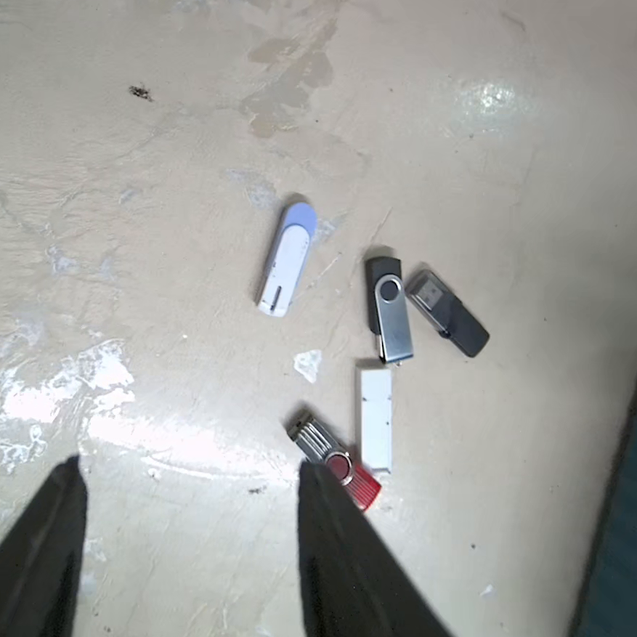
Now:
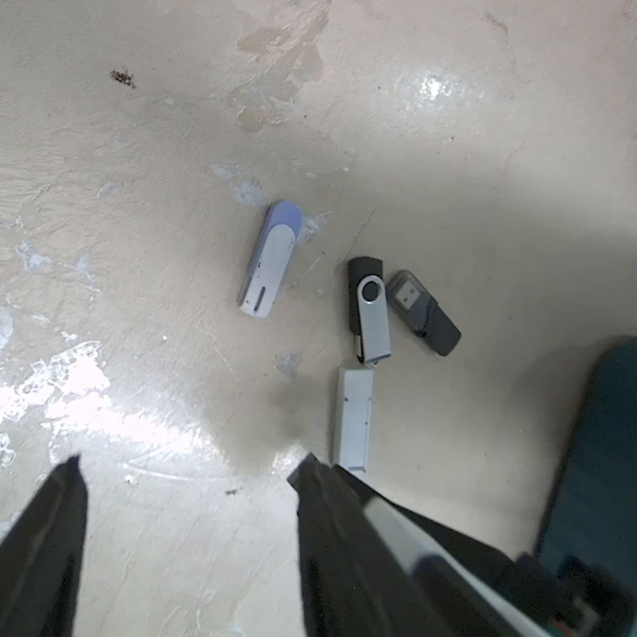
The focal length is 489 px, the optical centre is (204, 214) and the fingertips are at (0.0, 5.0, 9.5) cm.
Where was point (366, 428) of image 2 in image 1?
[387, 428]
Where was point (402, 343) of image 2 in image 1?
[426, 344]
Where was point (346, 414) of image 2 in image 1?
[365, 414]
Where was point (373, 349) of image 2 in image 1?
[395, 349]
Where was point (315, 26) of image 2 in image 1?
[324, 34]
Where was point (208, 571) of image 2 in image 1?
[234, 569]
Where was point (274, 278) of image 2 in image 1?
[290, 278]
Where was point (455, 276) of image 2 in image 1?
[481, 276]
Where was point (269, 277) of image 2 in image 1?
[285, 276]
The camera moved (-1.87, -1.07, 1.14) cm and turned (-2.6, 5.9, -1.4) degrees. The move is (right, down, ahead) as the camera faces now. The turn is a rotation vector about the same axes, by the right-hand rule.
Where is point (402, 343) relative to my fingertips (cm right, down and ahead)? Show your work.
Match in image 1: (426, 344)
Lens distortion: small
Without the rotation = (426, 344) rotated by (2.6, -5.9, 1.4) degrees = (363, 320)
Parallax in x = 363 - 402 = -39 px
Pixels from centre = 363 - 204 = 159 px
Depth = (focal length * move right - pixels from centre * move ahead) / parallax = (489 * (-1.87) - 159 * 1.14) / (-39) = (-914.43 - 181.26) / (-39) = -1095.69 / (-39) = 28.1 cm
Right of the camera ≈ 11.4 cm
Down from the camera ≈ 7.0 cm
Offset = (right, down, depth) - fingertips = (11.4, 7.0, 28.1) - (0.0, 5.0, 9.5) = (11.4, 2.0, 18.6) cm
Would the fingertips close on that exact spot? no
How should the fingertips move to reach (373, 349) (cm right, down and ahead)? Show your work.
Match in image 1: (395, 349)
Lens distortion: small
Without the rotation = (395, 349) rotated by (2.6, -5.9, 1.4) degrees = (334, 325)
Parallax in x = 334 - 373 = -39 px
Pixels from centre = 334 - 204 = 130 px
Depth = (focal length * move right - pixels from centre * move ahead) / parallax = (489 * (-1.87) - 130 * 1.14) / (-39) = (-914.43 - 148.2) / (-39) = -1062.63 / (-39) = 27.2 cm
Right of the camera ≈ 9.4 cm
Down from the camera ≈ 7.0 cm
Offset = (right, down, depth) - fingertips = (9.4, 7.0, 27.2) - (0.0, 5.0, 9.5) = (9.4, 2.0, 17.7) cm
Would the fingertips close on that exact spot? no
